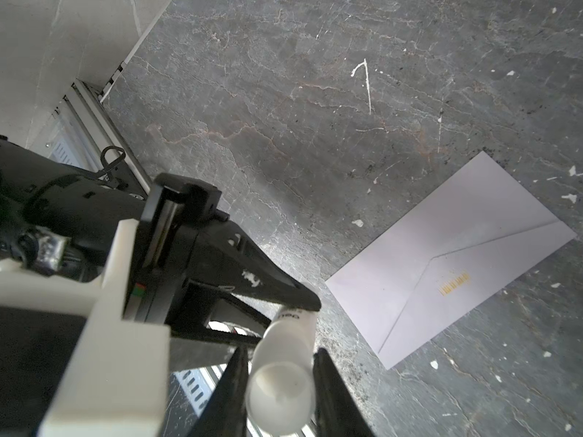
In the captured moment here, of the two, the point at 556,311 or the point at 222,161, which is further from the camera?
the point at 222,161

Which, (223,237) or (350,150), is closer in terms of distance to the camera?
(223,237)

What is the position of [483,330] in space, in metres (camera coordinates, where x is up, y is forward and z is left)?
(-0.107, 0.256, -0.194)

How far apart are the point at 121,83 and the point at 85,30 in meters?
0.112

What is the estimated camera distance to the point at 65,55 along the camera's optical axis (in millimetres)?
437

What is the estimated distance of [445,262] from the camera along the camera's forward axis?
0.881 ft

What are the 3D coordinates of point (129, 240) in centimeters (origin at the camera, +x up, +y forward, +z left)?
(-0.8, 9.6, 6.5)

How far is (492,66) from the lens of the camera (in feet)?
0.905

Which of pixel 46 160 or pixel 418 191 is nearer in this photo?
pixel 46 160

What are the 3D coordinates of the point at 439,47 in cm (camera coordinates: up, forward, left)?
(18.7, 29.3, -17.2)

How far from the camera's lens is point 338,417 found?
0.061 metres

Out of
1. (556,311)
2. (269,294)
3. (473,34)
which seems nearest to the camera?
(269,294)

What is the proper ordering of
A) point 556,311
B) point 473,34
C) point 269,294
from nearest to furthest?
point 269,294 → point 556,311 → point 473,34

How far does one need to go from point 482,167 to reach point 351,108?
0.517ft

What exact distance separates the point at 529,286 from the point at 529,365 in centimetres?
6.9

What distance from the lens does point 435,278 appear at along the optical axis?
26.9 cm

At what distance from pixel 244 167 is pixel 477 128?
282 mm

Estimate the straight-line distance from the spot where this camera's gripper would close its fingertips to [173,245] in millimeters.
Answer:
64

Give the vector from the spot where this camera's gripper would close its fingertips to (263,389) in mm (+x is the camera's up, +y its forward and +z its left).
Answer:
(0, -18, 4)

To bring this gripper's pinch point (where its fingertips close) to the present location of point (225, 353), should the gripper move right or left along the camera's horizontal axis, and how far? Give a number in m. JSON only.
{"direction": "left", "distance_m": 0.030}

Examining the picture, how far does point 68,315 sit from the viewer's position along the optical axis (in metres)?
0.058

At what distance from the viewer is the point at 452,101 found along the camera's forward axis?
0.931 ft

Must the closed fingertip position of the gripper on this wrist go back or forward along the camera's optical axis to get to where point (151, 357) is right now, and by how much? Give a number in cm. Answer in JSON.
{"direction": "back", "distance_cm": 3.6}

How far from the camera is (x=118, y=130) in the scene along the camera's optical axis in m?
0.427

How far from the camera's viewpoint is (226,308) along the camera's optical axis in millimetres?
161

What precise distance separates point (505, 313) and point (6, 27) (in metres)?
0.768

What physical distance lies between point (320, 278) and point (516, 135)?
9.92 inches
